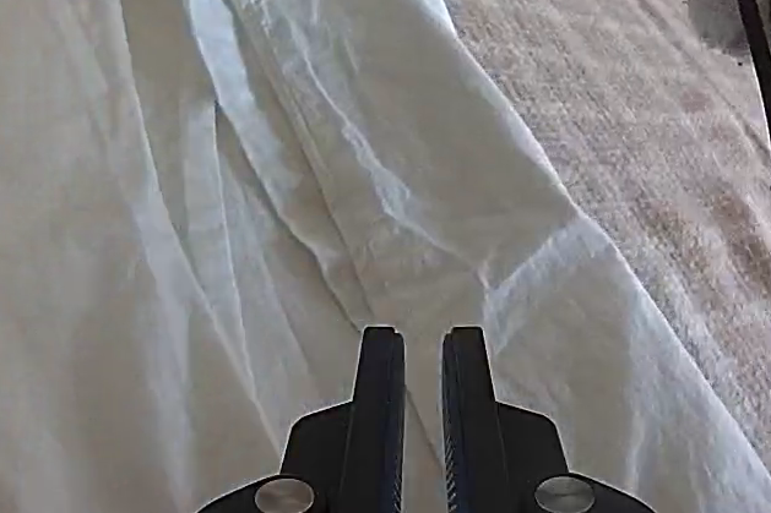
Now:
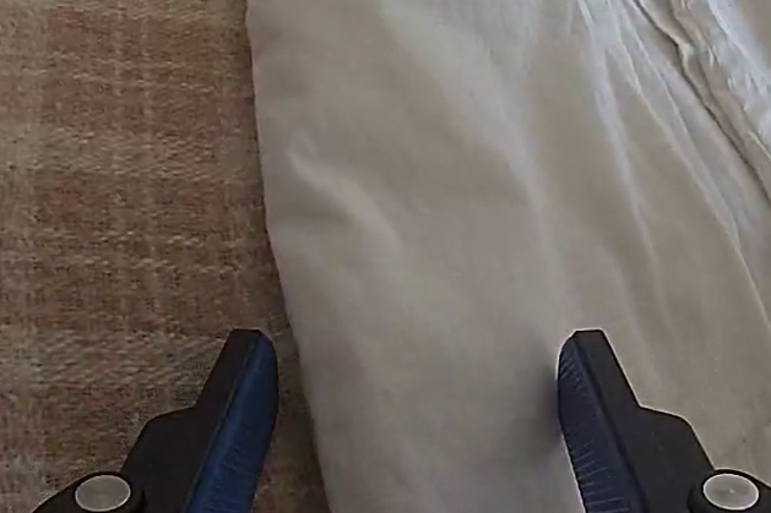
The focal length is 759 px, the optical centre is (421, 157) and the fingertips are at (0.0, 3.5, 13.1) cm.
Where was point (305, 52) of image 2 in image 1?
out of view
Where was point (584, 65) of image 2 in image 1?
[139, 327]
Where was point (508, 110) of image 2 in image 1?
[32, 404]
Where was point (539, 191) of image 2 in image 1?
[61, 491]
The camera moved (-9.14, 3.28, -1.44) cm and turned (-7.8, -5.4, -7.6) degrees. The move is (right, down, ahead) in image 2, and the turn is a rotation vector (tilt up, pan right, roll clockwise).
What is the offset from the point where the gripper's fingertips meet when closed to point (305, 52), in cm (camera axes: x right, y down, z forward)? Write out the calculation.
In image 1: out of view, so can't triangulate
Depth by eye ≈ 15.0 cm
Right of the camera = (x - centre x) * depth / focal length = (305 - 421) * 15.0 / 759 = -2.3 cm
Down from the camera = (y - centre y) * depth / focal length = (52 - 157) * 15.0 / 759 = -2.1 cm
From the fingertips = (right, down, depth) - fingertips = (-2.3, -2.1, 15.0) - (0.0, 3.5, 13.1) = (-2.3, -5.6, 1.9) cm
Between the fingers? no
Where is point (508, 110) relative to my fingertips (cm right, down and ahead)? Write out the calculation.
In image 1: (32, 404)
Lens distortion: too large to triangulate
Depth by eye ≈ 16.0 cm
Right of the camera = (x - centre x) * depth / focal length = (508 - 421) * 16.0 / 759 = 1.8 cm
Down from the camera = (y - centre y) * depth / focal length = (110 - 157) * 16.0 / 759 = -1.0 cm
From the fingertips = (right, down, depth) - fingertips = (1.8, -1.0, 16.0) - (0.0, 3.5, 13.1) = (1.8, -4.5, 2.9) cm
Between the fingers? no
